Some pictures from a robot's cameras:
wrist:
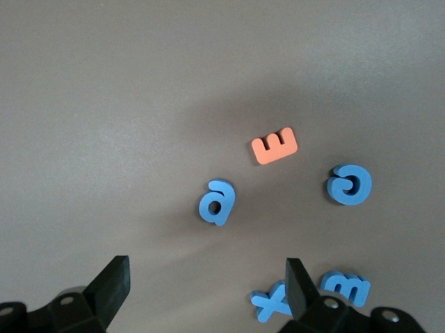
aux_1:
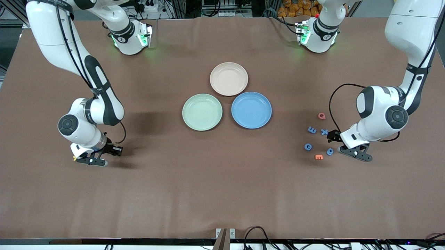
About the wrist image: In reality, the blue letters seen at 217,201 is 0.9 inches wide.
